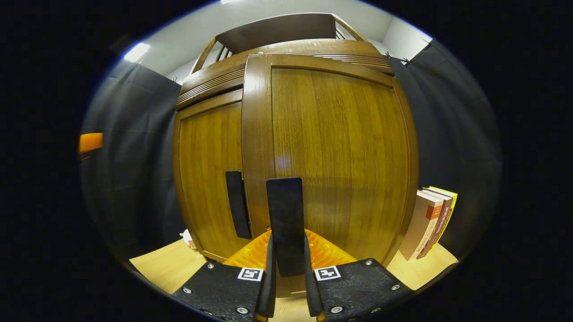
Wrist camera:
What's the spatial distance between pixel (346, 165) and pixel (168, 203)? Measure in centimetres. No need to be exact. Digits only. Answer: 117
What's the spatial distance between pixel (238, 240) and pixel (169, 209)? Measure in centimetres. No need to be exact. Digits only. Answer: 91
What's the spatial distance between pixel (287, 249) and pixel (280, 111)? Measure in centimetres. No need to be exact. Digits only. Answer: 19
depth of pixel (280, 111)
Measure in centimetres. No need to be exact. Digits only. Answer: 18
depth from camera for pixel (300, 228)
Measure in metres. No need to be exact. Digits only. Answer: 0.13
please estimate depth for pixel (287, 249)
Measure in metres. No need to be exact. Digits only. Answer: 0.12
